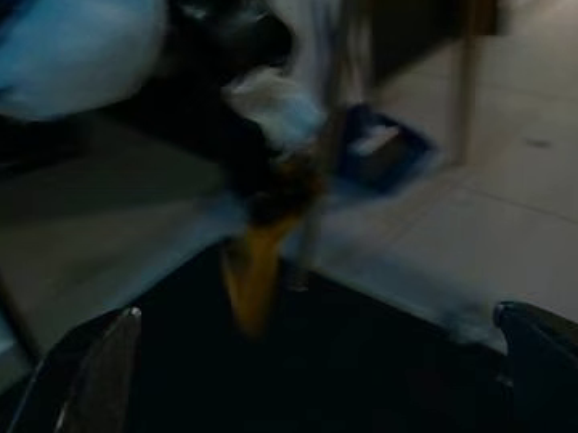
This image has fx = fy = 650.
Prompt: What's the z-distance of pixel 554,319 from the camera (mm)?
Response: Approx. 101 millimetres.

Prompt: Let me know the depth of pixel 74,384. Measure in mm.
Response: Approx. 80 millimetres.

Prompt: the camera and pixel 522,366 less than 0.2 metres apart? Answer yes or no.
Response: Yes.

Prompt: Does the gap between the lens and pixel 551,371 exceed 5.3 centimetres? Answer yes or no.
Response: Yes.

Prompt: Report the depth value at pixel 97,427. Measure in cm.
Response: Approx. 8.4 centimetres.

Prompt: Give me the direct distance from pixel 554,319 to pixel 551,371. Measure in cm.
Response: Approx. 1.2 centimetres.

